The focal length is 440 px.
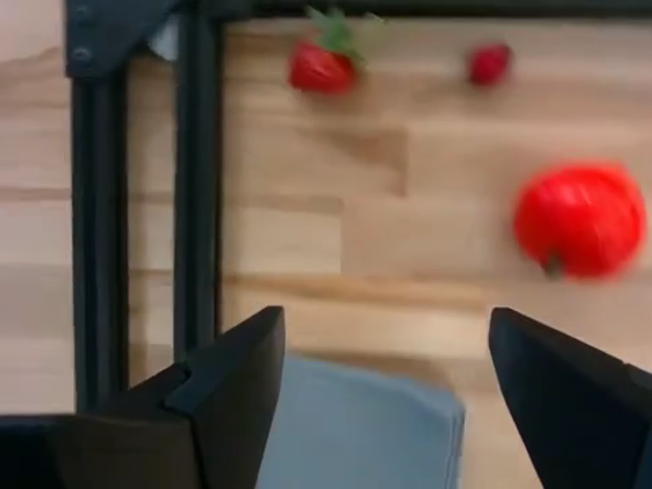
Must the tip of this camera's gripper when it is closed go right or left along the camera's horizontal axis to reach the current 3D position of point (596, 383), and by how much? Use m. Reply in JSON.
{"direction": "right", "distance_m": 0.026}

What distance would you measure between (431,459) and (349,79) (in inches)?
8.14

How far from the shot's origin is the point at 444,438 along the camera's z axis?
229mm

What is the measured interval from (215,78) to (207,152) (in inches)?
1.57

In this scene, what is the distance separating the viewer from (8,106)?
0.846ft

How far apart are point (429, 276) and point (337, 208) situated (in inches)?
2.52

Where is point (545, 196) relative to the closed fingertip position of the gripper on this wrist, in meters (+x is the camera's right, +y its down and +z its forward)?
(0.084, -0.042, 0.085)

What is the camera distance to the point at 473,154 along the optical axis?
0.778 ft

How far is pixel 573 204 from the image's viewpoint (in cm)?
18.9

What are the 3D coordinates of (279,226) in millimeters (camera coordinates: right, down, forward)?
(-26, -10, 250)

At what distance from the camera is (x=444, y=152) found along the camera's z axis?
0.783 ft

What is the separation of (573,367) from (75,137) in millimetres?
251

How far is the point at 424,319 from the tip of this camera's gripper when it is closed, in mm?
144

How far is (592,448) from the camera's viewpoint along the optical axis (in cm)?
6.6

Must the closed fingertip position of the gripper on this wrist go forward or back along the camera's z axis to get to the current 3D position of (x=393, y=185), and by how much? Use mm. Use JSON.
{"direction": "forward", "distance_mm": 134}

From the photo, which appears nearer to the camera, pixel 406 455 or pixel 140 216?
pixel 406 455

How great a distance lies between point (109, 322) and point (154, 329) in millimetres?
25

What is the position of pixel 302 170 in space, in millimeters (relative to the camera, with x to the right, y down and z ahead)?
(-13, -41, 246)

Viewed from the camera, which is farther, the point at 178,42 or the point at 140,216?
the point at 140,216

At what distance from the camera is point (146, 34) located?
0.226 metres

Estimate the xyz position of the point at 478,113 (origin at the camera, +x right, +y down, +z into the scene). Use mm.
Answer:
(83, -71, 236)

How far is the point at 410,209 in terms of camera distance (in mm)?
242

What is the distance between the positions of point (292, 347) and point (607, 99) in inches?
8.69

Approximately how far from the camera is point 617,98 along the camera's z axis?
0.749 ft

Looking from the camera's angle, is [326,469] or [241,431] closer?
[241,431]
